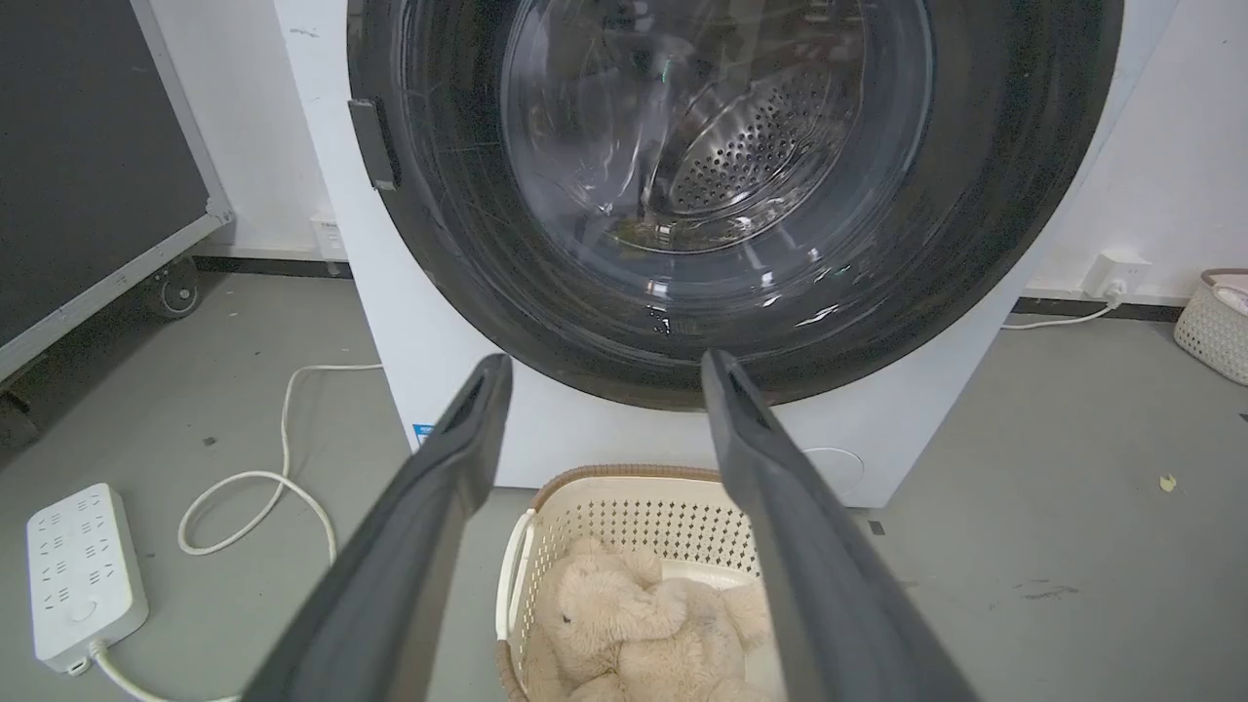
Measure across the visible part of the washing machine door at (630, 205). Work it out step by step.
Actual span ≈ 47.1 cm
Edges: (386, 205), (1056, 205)
Span in the image = 1056 − 386 = 670 px
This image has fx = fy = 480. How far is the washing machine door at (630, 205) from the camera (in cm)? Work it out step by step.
Distance from the camera = focal length × actual span / span in the image = 480 × 47.1 / 670 = 33.7 cm
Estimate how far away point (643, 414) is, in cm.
51.8
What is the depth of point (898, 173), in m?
0.358
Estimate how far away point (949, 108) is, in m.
0.313
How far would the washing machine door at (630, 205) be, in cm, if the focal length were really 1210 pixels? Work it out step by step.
Distance from the camera = focal length × actual span / span in the image = 1210 × 47.1 / 670 = 85.1 cm
